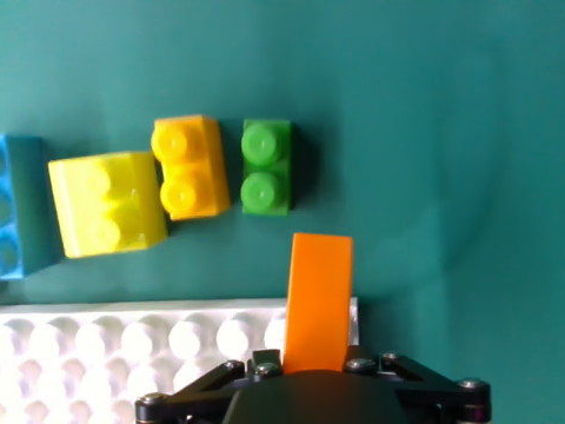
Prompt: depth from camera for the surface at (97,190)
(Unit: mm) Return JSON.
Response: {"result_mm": 331}

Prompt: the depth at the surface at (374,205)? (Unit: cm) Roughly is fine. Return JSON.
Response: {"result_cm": 37}

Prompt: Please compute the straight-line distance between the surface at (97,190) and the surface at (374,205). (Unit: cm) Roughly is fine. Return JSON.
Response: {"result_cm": 18}

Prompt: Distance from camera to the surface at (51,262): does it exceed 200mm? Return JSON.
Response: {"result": true}

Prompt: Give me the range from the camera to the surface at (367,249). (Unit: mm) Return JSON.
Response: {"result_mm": 372}

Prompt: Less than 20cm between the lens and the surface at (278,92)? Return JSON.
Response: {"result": false}

